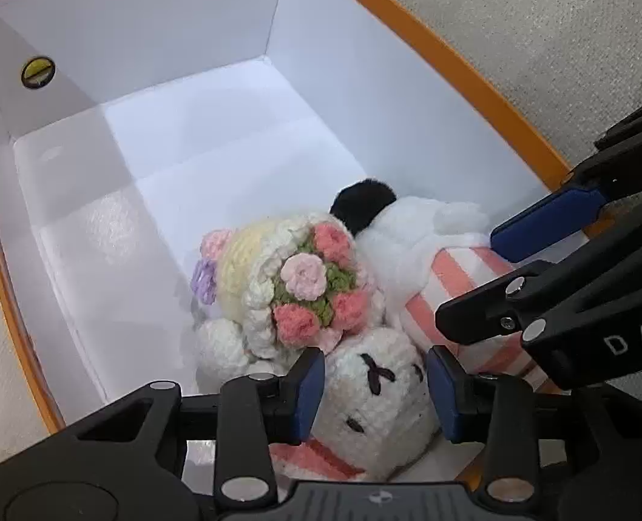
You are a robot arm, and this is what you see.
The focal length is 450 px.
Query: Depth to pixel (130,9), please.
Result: approximately 23.2cm
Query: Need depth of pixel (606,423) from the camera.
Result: approximately 6.8cm
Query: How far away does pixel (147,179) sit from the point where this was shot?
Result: approximately 24.4cm
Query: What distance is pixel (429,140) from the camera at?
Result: approximately 22.2cm
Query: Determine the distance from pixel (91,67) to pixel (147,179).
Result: approximately 9.2cm
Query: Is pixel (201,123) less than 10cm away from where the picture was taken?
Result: nope
